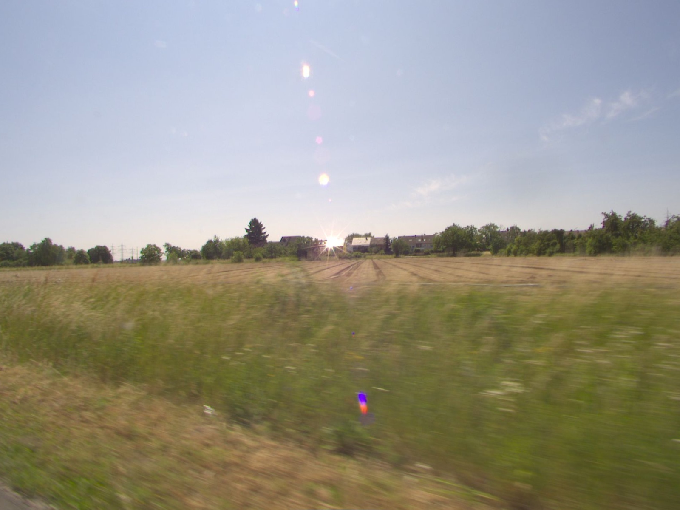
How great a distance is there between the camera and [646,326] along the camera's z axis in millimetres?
4589

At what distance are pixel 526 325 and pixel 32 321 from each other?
30.6 ft

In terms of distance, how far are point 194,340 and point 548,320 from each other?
16.1 ft

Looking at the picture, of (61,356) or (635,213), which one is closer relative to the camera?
(61,356)

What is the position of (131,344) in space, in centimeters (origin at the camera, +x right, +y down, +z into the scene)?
(-287, 118, 569)

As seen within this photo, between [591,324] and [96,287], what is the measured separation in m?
10.5

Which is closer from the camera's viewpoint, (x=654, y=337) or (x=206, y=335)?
(x=654, y=337)

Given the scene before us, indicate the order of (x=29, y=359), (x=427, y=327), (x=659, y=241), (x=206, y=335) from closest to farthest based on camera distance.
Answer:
1. (x=427, y=327)
2. (x=206, y=335)
3. (x=29, y=359)
4. (x=659, y=241)

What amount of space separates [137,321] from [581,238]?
86.5 meters

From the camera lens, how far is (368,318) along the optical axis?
621 cm

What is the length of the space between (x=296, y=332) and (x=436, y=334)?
1.96 m

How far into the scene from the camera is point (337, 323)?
614 centimetres

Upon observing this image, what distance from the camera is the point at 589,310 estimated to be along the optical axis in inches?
212

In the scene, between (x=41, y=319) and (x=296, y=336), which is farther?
(x=41, y=319)

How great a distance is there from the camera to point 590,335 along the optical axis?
5.31 m

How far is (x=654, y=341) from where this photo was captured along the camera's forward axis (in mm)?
4473

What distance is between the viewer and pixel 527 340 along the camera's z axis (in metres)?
5.32

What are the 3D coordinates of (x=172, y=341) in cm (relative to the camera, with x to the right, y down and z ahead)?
(-245, 122, 607)

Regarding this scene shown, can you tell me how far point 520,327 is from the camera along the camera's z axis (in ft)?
17.7

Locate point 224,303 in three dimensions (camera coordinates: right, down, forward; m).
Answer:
(-2.04, 0.82, 7.37)

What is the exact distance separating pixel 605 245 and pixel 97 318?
3066 inches

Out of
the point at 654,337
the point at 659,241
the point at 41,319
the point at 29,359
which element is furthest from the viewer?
the point at 659,241

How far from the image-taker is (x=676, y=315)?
15.9ft
